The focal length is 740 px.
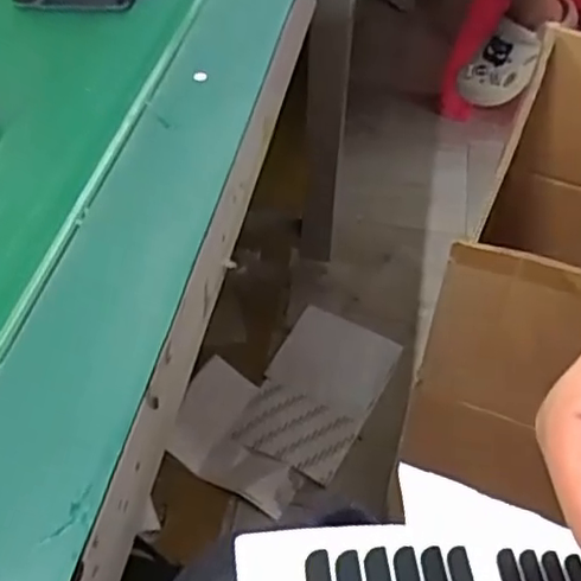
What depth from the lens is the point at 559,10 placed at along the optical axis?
1.396 meters

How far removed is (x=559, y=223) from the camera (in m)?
0.881

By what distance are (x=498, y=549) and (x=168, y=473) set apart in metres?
0.836

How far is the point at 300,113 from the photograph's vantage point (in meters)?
1.063

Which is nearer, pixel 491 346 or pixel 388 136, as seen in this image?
pixel 491 346

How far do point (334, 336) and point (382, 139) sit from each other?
0.583 m

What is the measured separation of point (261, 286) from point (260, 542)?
1.078 meters

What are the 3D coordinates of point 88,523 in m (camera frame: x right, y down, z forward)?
(-0.060, 0.069, 0.221)

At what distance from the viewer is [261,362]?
1244mm

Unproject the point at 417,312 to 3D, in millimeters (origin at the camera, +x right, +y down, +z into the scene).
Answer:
(222, 38, 1285)

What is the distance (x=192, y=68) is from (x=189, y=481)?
2.438 feet

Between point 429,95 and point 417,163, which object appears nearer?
point 417,163

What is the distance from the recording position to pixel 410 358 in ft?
4.040

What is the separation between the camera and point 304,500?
1024mm

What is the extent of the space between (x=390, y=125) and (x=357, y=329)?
0.632 meters

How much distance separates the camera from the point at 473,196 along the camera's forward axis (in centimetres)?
146.4

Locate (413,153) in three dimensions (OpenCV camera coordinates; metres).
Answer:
(0.260, -0.289, 1.565)

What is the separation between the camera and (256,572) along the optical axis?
0.718 ft

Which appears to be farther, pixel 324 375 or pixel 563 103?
pixel 324 375

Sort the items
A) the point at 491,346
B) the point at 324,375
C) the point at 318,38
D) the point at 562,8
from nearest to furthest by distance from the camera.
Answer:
the point at 491,346
the point at 318,38
the point at 324,375
the point at 562,8

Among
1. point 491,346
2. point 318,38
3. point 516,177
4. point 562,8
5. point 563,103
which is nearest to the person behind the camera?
point 491,346

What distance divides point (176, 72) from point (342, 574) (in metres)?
0.269

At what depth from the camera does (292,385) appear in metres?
1.136
